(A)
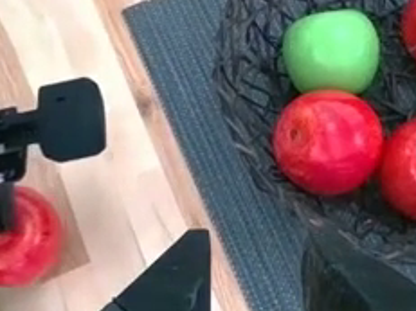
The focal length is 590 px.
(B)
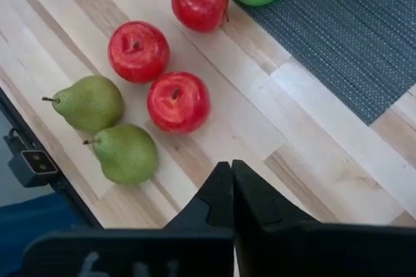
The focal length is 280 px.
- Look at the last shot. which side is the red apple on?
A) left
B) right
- A
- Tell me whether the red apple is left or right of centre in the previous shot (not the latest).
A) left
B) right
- B
